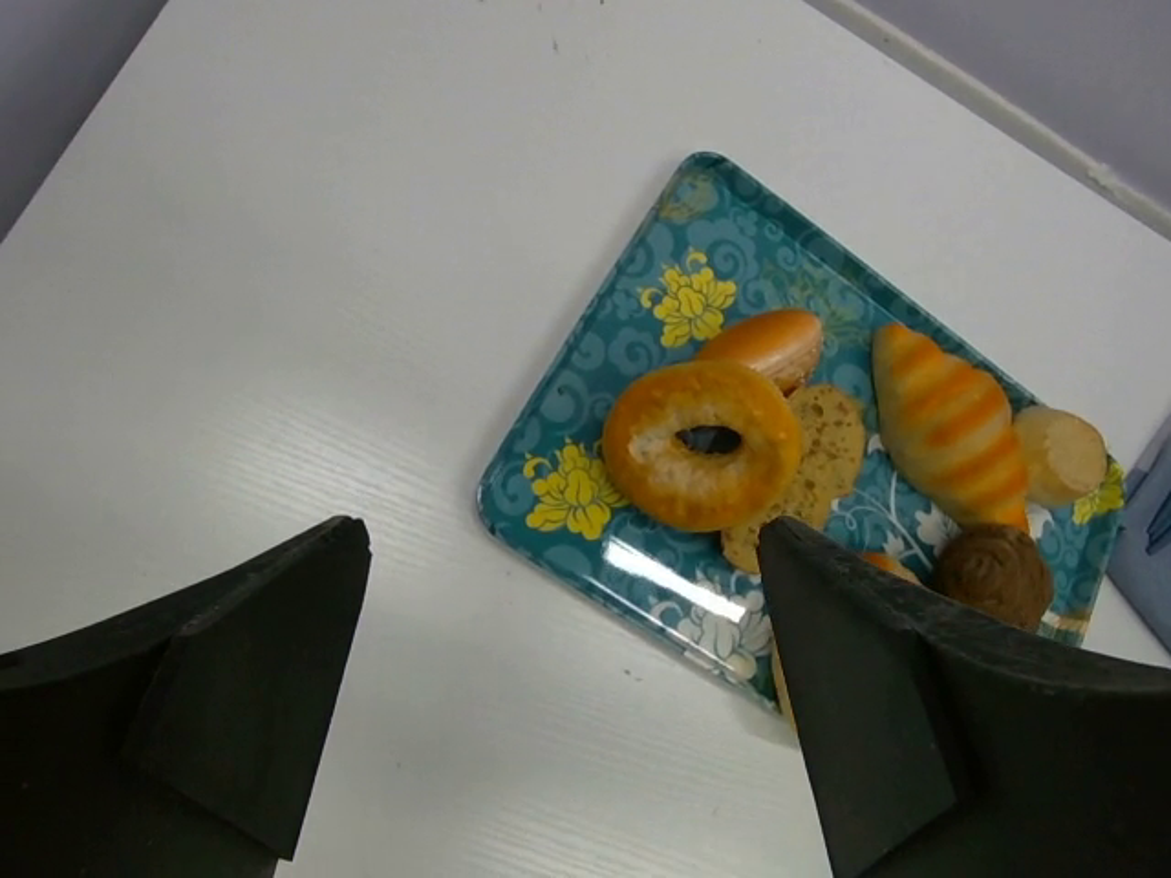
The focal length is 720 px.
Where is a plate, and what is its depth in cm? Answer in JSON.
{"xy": [721, 255], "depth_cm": 42.9}
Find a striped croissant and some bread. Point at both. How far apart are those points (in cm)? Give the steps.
Striped croissant: at (945, 416), depth ≈ 40.7 cm
Bread: at (1063, 449), depth ≈ 43.5 cm
Difference across the image ≈ 9.0 cm
Depth difference = 43.5 − 40.7 = 2.8 cm
Straight-line distance = √(difference across the image² + depth difference²) = √(9.0² + 2.8²) = 9.4 cm
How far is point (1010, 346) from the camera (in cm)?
48.8
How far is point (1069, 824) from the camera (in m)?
0.060
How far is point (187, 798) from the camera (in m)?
0.084
